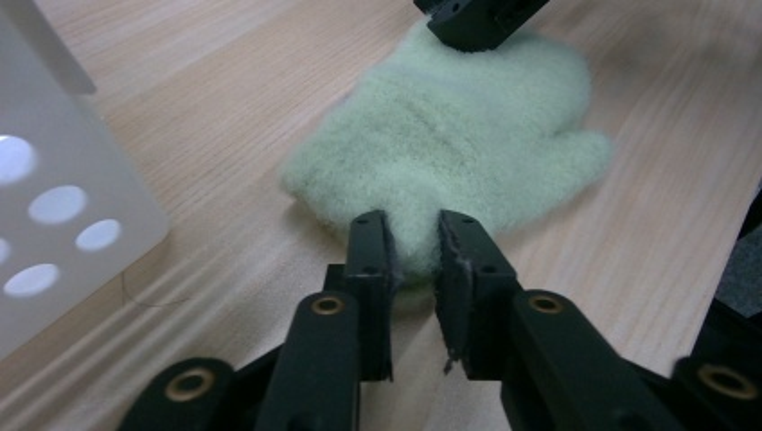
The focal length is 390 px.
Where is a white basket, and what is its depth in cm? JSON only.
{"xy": [83, 219], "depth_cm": 8.3}
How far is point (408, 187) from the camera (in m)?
0.095
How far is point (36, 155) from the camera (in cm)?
6.7
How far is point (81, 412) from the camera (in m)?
0.091
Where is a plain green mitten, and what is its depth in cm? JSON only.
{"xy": [451, 135], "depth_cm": 10.2}
